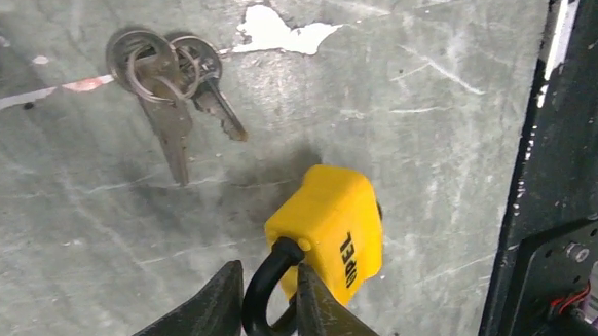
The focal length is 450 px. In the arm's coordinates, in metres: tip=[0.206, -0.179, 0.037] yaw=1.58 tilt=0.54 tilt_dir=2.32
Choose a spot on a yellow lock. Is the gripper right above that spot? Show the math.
Yellow lock: pixel (328, 217)
Where the gripper would land: (242, 226)
Offset right in the picture ~ 0.019 m
Offset up in the picture ~ 0.019 m
Picture right, in the arm's axes = (cos(yaw), sin(yaw)) = (cos(1.58), sin(1.58)) = (-0.009, 1.000)
Picture up, in the arm's axes = (-sin(yaw), cos(yaw)) = (-1.000, -0.009)
Move = offset right * picture right + offset up * picture up = 0.019 * (-0.009, 1.000) + 0.019 * (-1.000, -0.009) = (-0.019, 0.019) m
New position = tip + move = (0.206, -0.179) + (-0.019, 0.019) = (0.187, -0.160) m
Length of the move = sqrt((-0.019)**2 + 0.019**2) = 0.027 m
Lined up (within 0.02 m)? 0.027 >= 0.02, so no
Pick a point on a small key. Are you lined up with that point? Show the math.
Small key: pixel (210, 101)
Where the gripper would land: (242, 226)
Offset right in the picture ~ -0.009 m
Offset up in the picture ~ 0.051 m
Picture right, in the arm's axes = (cos(yaw), sin(yaw)) = (cos(1.58), sin(1.58)) = (-0.009, 1.000)
Picture up, in the arm's axes = (-sin(yaw), cos(yaw)) = (-1.000, -0.009)
Move = offset right * picture right + offset up * picture up = -0.009 * (-0.009, 1.000) + 0.051 * (-1.000, -0.009) = (-0.051, -0.009) m
New position = tip + move = (0.206, -0.179) + (-0.051, -0.009) = (0.155, -0.188) m
Length of the move = sqrt((-0.051)**2 + (-0.009)**2) = 0.052 m
Lined up (within 0.02 m)? 0.052 >= 0.02, so no
